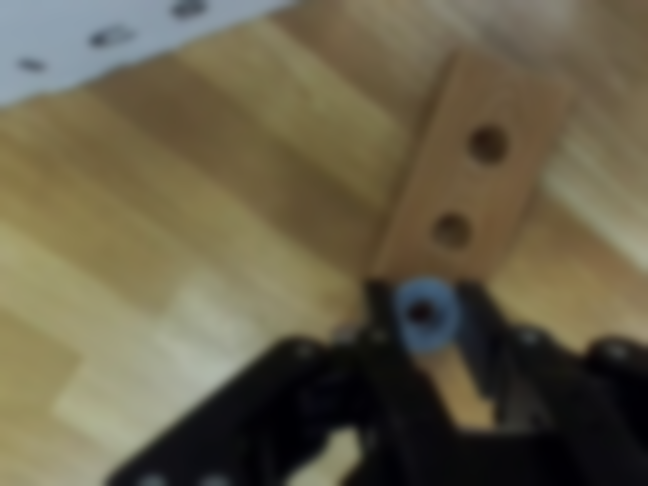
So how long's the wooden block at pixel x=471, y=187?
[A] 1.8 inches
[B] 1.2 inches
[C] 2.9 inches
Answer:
C
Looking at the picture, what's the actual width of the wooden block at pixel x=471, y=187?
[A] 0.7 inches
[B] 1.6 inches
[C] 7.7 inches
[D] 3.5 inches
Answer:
B
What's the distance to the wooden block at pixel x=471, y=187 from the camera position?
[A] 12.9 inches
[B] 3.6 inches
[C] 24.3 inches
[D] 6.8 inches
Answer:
D
